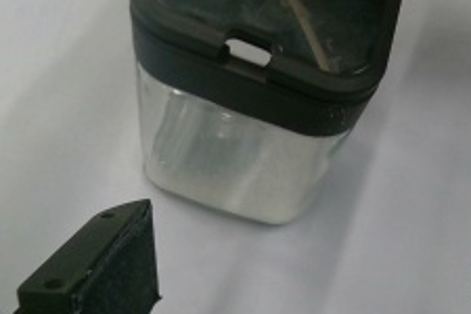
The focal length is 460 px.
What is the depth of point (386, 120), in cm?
23.7
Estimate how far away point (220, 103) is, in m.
0.13
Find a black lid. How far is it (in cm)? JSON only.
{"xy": [312, 15], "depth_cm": 13.0}
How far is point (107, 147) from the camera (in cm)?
19.6
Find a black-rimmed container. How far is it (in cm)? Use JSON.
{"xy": [262, 45], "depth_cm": 12.0}
